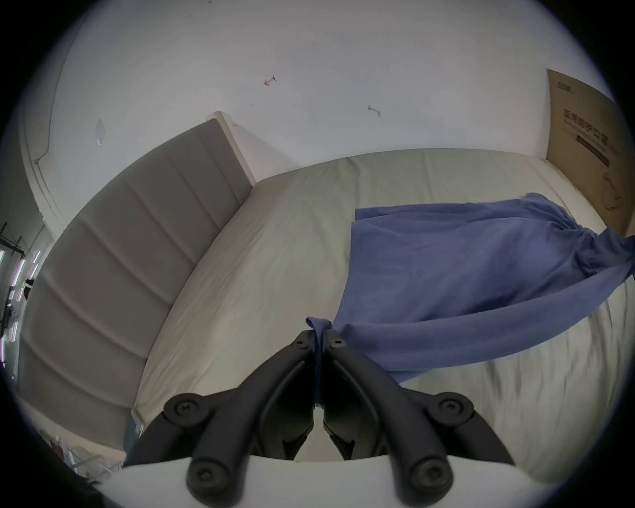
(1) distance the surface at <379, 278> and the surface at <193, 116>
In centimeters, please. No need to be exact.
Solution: 100
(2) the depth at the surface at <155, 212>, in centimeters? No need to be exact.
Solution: 37
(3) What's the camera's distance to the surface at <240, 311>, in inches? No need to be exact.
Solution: 13
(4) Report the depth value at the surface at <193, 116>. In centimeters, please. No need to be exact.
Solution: 59
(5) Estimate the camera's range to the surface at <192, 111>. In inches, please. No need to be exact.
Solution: 22
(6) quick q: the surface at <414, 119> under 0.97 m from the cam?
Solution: Yes
